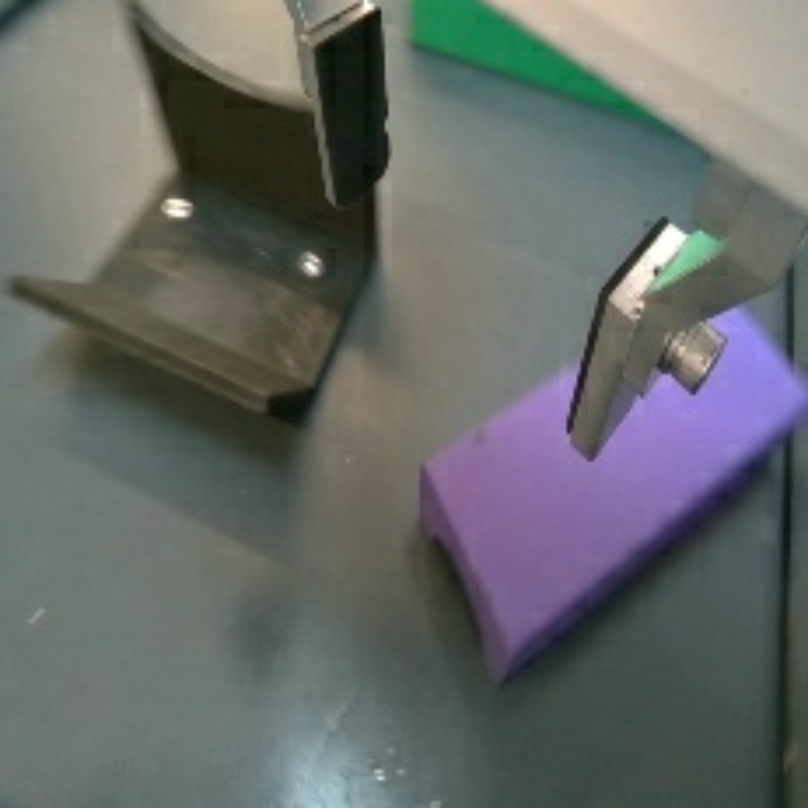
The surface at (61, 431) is 0.0cm above the tabletop.
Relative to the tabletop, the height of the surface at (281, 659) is 0.0cm.
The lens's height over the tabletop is 20.8cm.
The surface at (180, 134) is 2.6cm above the tabletop.
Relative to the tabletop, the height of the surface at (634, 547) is 3.4cm.
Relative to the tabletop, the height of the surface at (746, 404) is 3.6cm.
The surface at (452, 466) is 3.4cm above the tabletop.
